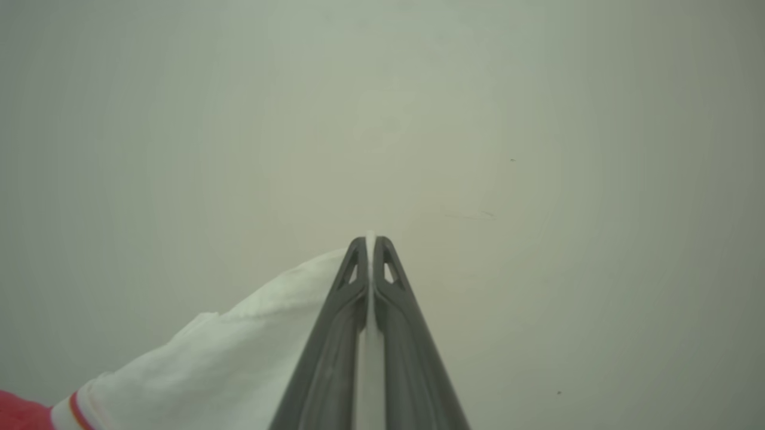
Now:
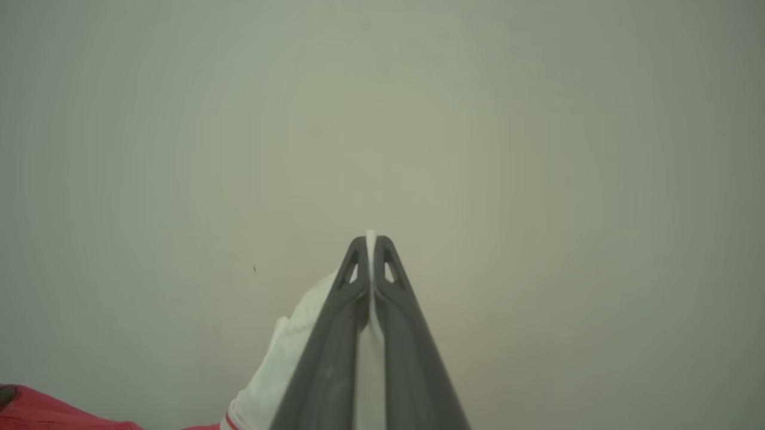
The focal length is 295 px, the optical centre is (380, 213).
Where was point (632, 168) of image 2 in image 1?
[509, 268]
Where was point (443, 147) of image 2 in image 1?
[415, 253]
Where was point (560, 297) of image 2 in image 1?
[476, 337]
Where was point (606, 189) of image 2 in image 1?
[496, 279]
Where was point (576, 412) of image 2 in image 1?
[489, 407]
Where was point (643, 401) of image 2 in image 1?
[525, 400]
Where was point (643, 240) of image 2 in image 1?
[515, 307]
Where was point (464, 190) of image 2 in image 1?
[425, 277]
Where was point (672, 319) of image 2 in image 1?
[534, 350]
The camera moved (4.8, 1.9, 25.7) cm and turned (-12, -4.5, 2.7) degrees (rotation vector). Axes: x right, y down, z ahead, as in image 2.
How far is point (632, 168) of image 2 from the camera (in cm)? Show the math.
Same point in image 1: (509, 268)
Lens distortion: too large to triangulate
Depth ≈ 25.8 cm
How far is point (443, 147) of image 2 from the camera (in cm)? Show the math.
Same point in image 1: (415, 253)
Lens distortion: small
Corrected for the turn = (415, 253) rotated by (12, 4.5, -2.7) degrees = (439, 189)
Shift in y = 189 - 147 = 42 px
Pixels from centre = 189 - 213 = -24 px
Depth = (focal length * move down - pixels from centre * move ahead) / shift = (295 * 1.9 - (-24) * 25.7) / 42 = (560.5 - (-616.8)) / 42 = 1177.3 / 42 = 28.0 cm
